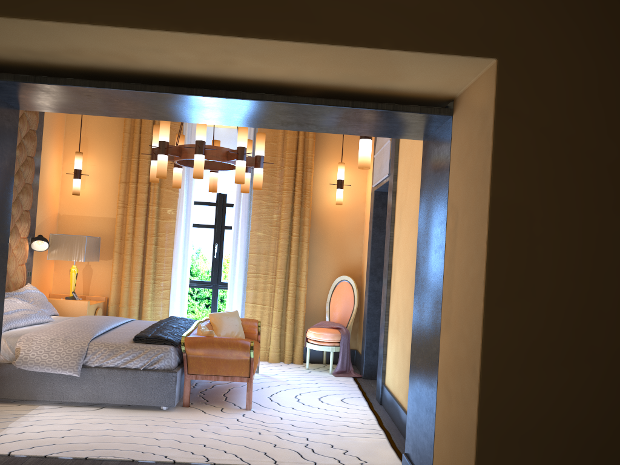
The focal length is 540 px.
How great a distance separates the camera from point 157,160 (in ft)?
16.3

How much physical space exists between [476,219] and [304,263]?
452 cm

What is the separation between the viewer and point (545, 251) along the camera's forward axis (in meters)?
2.19

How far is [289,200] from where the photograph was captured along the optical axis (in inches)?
265

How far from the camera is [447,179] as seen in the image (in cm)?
277

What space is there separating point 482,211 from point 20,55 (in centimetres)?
222

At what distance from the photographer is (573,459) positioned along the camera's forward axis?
2.17 metres

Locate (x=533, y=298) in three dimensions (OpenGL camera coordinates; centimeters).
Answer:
(91, -22, -218)

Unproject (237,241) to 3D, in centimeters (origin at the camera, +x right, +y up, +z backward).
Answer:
(-92, 2, -683)

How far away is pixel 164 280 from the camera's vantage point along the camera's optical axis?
22.0 ft

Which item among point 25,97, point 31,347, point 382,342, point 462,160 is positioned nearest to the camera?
point 462,160

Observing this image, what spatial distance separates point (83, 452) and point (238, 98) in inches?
96.0

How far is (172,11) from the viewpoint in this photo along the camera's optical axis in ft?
7.00

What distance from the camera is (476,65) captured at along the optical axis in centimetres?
228

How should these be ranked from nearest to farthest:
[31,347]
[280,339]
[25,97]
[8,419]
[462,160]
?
1. [462,160]
2. [25,97]
3. [8,419]
4. [31,347]
5. [280,339]

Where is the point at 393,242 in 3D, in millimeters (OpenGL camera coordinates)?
(796, 12, -5094)

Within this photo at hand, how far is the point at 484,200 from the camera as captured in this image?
7.32 ft

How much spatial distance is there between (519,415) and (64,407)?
3.63 metres

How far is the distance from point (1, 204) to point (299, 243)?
408cm

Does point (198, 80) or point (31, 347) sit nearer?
point (198, 80)

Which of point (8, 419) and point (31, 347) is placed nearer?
point (8, 419)

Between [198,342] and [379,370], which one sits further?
[379,370]

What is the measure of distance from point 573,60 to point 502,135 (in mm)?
435
